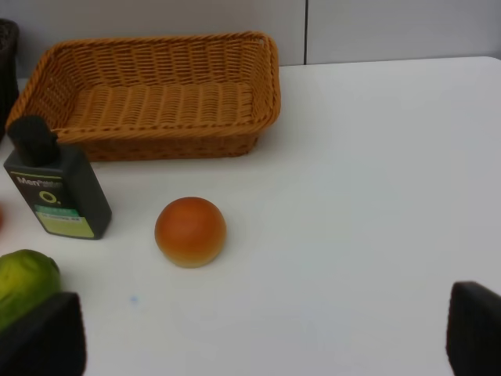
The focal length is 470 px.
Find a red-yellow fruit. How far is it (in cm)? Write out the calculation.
Pixel: (190, 231)
Edge pixels: (166, 206), (215, 256)
Apparent size = √((215 − 166)² + (256 − 206)²) = 70 px
Real size ≈ 6.5 cm
Depth = focal length × real size / apparent size = 470 × 6.5 / 70 = 43.6 cm
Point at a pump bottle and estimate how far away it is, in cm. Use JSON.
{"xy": [59, 184], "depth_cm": 40.8}
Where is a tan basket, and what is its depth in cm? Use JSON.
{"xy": [156, 94], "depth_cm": 63.3}
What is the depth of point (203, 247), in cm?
42.3
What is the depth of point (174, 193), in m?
0.513
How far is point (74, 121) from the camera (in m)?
0.603
